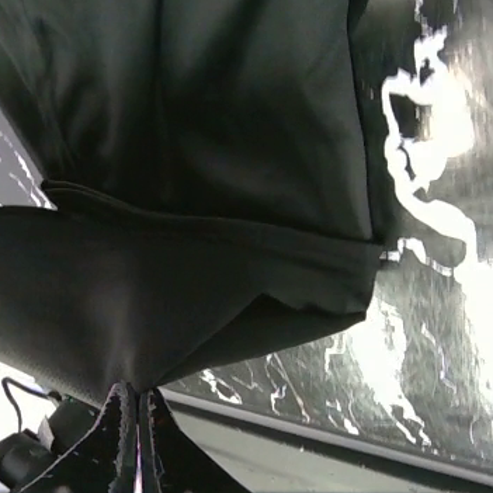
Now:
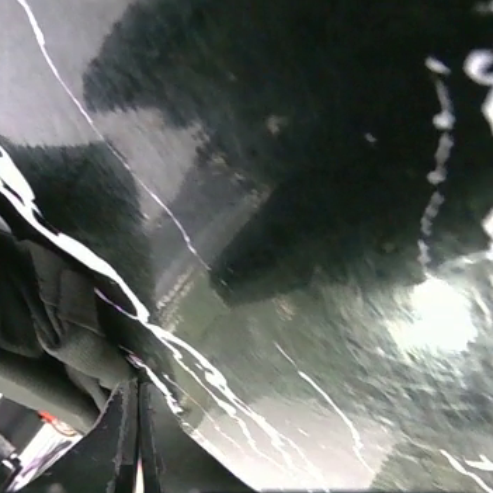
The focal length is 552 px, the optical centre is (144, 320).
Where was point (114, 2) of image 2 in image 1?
out of view
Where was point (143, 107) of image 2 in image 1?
out of view
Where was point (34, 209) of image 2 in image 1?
[422, 186]
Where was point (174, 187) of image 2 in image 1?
out of view
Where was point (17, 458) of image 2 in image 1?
hidden
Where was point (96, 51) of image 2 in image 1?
out of view
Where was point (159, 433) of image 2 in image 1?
on the gripper
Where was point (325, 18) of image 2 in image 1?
out of view
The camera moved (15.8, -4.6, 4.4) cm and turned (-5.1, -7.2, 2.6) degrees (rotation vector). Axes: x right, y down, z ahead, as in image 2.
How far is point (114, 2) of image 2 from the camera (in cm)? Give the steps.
Match in image 1: out of view, so can't triangulate
Depth ≈ 6.6 cm
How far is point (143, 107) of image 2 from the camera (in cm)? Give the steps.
Match in image 1: out of view, so can't triangulate
Depth ≈ 8.0 cm
